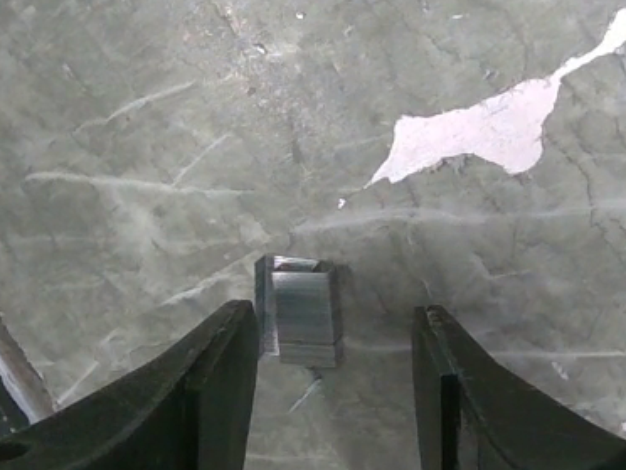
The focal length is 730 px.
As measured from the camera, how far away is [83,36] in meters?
0.16

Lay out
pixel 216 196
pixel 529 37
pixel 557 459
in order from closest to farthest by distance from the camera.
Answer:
pixel 557 459
pixel 529 37
pixel 216 196

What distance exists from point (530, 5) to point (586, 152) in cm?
2.9

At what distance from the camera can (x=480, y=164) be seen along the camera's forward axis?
140mm

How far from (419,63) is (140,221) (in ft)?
0.24

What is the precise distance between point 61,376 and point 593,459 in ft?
0.48

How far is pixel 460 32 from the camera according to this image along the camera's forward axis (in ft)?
0.44

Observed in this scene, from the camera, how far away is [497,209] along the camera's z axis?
0.14 m

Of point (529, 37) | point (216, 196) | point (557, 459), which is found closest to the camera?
point (557, 459)

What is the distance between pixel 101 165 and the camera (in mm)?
166

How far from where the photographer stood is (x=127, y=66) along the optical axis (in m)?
0.16

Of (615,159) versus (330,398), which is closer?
(615,159)

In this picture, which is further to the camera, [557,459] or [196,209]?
[196,209]

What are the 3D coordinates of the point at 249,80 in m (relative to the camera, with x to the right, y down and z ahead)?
(-0.013, -0.032, 0.150)

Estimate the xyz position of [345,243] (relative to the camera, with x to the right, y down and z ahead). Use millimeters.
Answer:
(7, 2, 153)

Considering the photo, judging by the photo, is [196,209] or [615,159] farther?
[196,209]

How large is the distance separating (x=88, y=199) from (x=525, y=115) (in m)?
0.10

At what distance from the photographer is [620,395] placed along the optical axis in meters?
0.14

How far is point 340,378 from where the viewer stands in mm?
162

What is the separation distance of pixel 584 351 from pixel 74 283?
11.6cm

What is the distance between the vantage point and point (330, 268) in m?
0.15

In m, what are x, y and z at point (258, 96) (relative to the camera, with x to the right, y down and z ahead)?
(-0.011, -0.028, 0.150)
